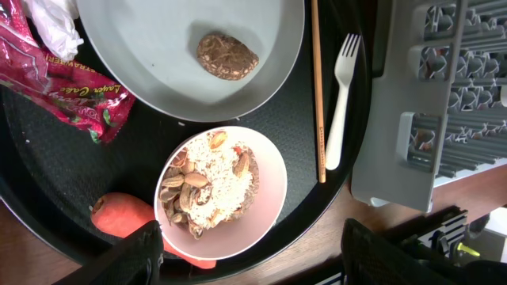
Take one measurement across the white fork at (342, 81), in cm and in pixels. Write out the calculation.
Real size ≈ 16.0 cm
Edges: (328, 168), (351, 34)
Size in pixels = sqrt((351 - 328)^2 + (168 - 34)^2) = 136 px
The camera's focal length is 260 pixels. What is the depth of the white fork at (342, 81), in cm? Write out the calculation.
Depth = focal length * real size / size in pixels = 260 * 16.0 / 136 = 30.6 cm
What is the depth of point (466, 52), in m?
0.402
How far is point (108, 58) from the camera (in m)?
0.185
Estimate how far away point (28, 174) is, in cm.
19.0
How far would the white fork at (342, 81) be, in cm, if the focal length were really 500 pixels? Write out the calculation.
Depth = focal length * real size / size in pixels = 500 * 16.0 / 136 = 58.8 cm
